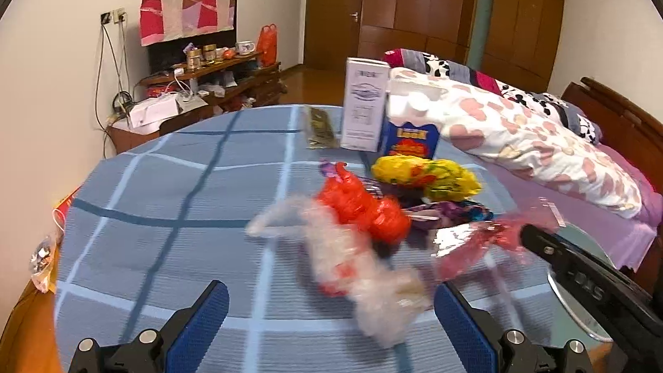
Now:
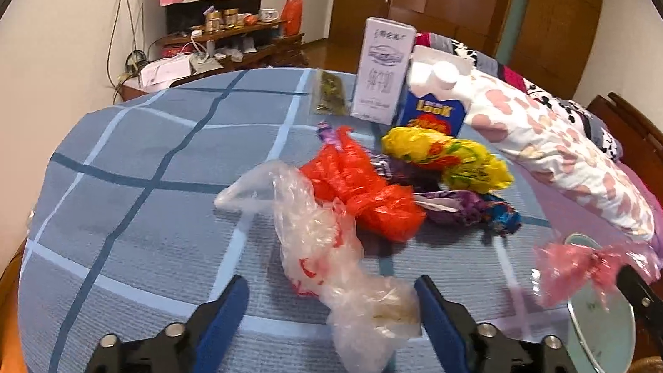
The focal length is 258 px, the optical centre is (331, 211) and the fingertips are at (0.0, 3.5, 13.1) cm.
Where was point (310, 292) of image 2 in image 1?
[342, 291]
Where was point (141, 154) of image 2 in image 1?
[162, 197]
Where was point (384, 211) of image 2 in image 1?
[381, 224]
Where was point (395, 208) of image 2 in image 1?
[389, 221]
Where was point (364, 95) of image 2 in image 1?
[350, 128]
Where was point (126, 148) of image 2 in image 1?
[146, 192]
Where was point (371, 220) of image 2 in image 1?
[373, 232]
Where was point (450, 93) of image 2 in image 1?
[424, 119]
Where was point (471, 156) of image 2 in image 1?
[445, 172]
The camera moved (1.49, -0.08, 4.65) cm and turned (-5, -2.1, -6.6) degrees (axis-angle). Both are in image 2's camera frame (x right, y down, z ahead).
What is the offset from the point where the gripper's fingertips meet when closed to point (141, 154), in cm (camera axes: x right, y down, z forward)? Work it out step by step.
Match in image 1: (162, 197)
Lens distortion: too large to triangulate
Depth ≈ 21.2 cm
Right of the camera ≈ -19.9 cm
Down from the camera ≈ -6.0 cm
Offset = (right, down, depth) - fingertips = (-19.9, -6.0, 21.2) - (0.0, 3.5, 13.1) = (-19.9, -9.5, 8.1) cm
Would closing now pinch that exact spot? no
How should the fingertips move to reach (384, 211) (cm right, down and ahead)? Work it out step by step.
Match in image 1: (381, 224)
Lens distortion: small
Without the rotation = (381, 224) rotated by (5, 2.1, 6.6) degrees = (390, 208)
Parallax in x = 390 - 384 = 6 px, too small to triangulate
Depth ≈ 15.6 cm
Right of the camera = (x - centre x) * depth / focal length = (384 - 331) * 15.6 / 258 = 3.2 cm
Down from the camera = (y - centre y) * depth / focal length = (211 - 211) * 15.6 / 258 = 0.0 cm
Offset = (right, down, depth) - fingertips = (3.2, 0.0, 15.6) - (0.0, 3.5, 13.1) = (3.2, -3.5, 2.5) cm
Would closing now pinch that exact spot? no
